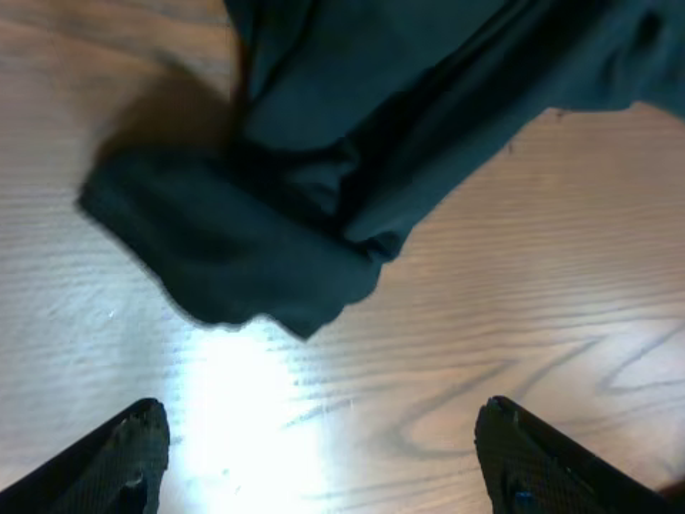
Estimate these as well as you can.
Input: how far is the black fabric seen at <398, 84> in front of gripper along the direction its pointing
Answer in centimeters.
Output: 15.6
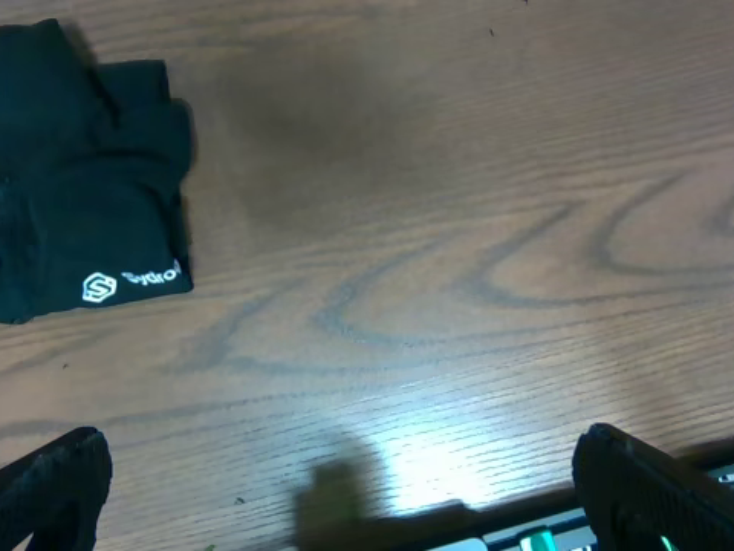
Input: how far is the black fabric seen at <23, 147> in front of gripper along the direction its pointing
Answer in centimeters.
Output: 26.2
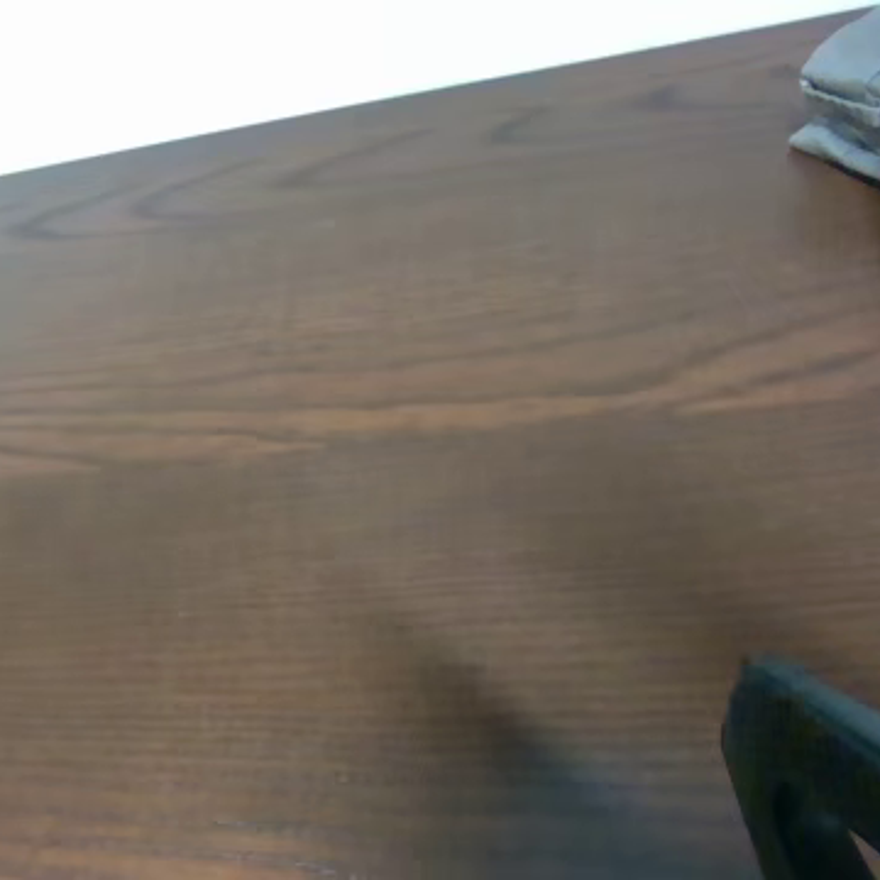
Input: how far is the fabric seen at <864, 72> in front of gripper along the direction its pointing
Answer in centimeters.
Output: 31.5
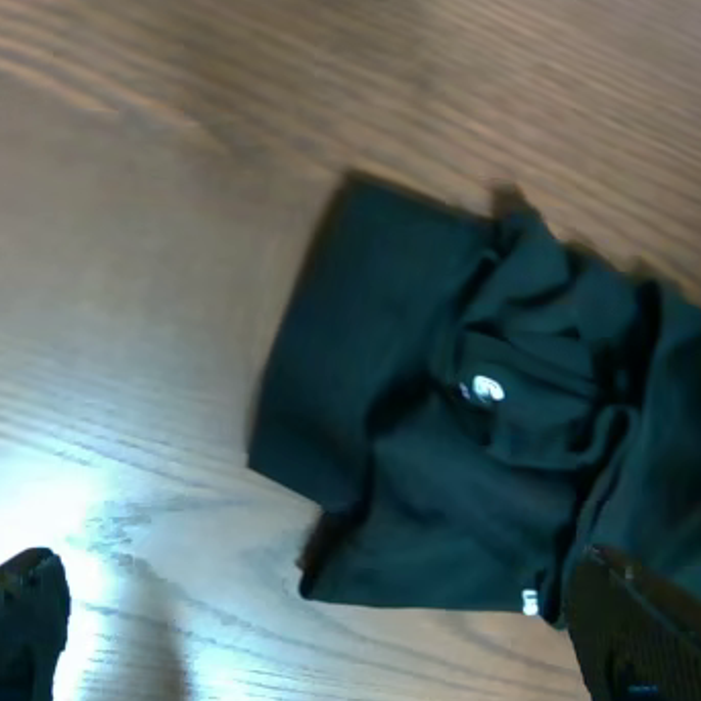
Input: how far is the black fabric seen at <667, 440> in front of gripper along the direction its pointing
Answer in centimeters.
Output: 26.3
